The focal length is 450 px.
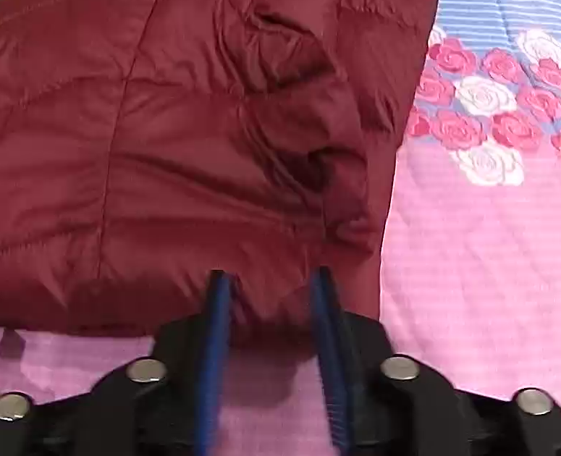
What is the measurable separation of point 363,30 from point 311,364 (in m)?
0.13

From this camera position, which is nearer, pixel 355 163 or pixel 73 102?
pixel 355 163

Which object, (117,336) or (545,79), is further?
(545,79)

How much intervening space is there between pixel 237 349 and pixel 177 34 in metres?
0.13

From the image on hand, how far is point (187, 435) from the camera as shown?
0.229 feet

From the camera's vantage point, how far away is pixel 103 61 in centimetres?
17.0

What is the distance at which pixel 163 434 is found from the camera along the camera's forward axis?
70mm

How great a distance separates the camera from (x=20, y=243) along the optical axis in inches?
5.69

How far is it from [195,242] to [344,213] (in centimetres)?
4.6

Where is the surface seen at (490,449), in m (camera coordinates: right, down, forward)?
(0.038, 0.041, 0.070)

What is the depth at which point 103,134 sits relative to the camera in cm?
15.3

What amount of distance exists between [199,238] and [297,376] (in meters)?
0.06

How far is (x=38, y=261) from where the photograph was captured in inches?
5.60

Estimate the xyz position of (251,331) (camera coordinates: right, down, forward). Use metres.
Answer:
(-0.009, 0.032, 0.137)

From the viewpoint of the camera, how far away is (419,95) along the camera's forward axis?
226mm

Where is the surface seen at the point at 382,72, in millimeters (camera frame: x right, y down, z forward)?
(37, -54, 152)

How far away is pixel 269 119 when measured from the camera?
0.477 feet

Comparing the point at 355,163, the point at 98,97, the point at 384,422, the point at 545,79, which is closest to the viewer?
the point at 384,422

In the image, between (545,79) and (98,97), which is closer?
(98,97)

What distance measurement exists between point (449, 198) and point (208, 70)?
11.4 centimetres

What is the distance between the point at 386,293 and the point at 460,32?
18.2cm

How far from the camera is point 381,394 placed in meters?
0.08

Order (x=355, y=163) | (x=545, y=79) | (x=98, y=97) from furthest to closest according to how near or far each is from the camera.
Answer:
(x=545, y=79), (x=98, y=97), (x=355, y=163)
